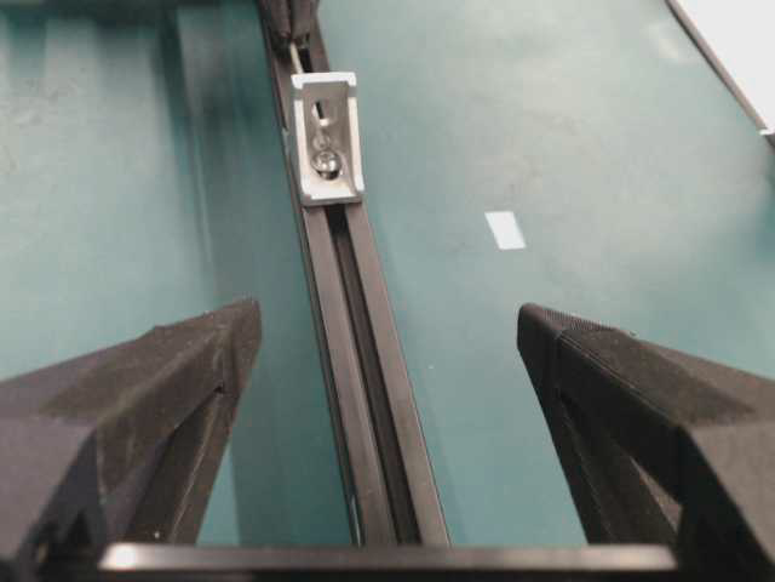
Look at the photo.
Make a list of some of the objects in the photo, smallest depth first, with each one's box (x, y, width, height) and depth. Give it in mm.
silver metal bracket: [292, 73, 72, 133]; 236 mm
white paper piece: [484, 211, 43, 39]; 281 mm

